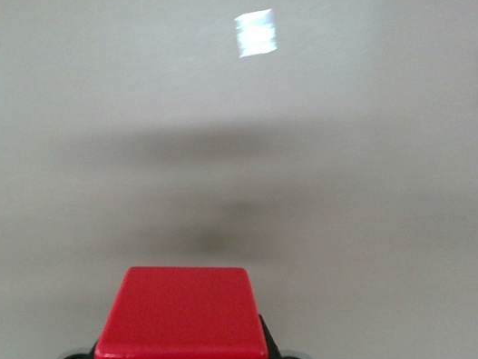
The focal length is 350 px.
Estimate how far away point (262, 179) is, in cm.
30.7
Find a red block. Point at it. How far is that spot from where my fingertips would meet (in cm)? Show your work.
Where the fingertips would meet: pixel (188, 330), depth ≈ 16.4 cm
Red block: pixel (182, 344), depth ≈ 10.2 cm
Ahead = object depth − fingertip depth = 10.2 − 16.4 = -6.2 cm
Right of the fingertips ≈ 0.2 cm
Down from the fingertips ≈ -2.0 cm
Straight-line distance = √(ahead² + right² + down²) = √((-6.2)² + 0.2² + (-2.0)²) = 6.5 cm
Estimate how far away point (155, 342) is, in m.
0.102
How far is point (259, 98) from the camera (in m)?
0.287
